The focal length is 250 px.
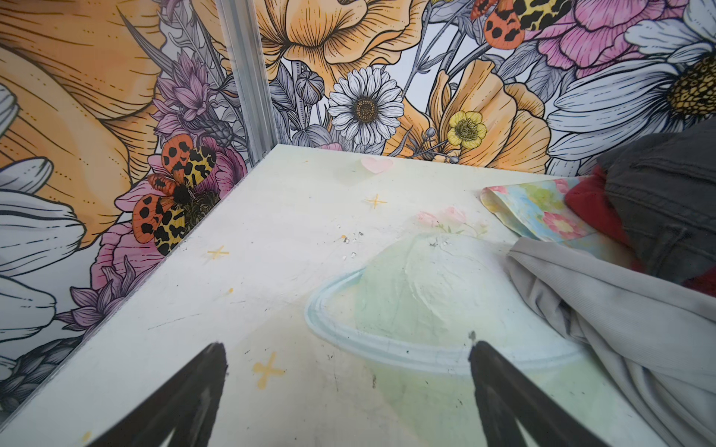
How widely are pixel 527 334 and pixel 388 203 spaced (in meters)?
0.193

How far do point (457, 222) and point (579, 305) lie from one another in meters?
0.141

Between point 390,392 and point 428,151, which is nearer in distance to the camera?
point 390,392

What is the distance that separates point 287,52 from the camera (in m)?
0.405

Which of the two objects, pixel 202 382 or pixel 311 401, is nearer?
pixel 202 382

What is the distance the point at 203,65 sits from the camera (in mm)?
342

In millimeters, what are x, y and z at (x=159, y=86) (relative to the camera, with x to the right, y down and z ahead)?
(-217, -138, 287)

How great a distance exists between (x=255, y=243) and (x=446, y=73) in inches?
13.69

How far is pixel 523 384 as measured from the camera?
7.0cm

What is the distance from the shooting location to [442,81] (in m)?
0.378

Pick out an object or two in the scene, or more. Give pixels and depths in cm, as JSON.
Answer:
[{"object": "pastel floral cloth", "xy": [543, 212], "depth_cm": 30.2}]

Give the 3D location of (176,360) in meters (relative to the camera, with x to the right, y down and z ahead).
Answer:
(-0.133, 0.105, 0.193)

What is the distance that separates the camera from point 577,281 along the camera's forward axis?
0.606 ft

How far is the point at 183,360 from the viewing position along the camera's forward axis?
0.193 meters

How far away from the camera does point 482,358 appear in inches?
3.45

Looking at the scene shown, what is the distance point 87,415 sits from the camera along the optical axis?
6.62 inches

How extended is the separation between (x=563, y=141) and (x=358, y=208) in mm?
335

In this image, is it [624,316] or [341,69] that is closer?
[624,316]
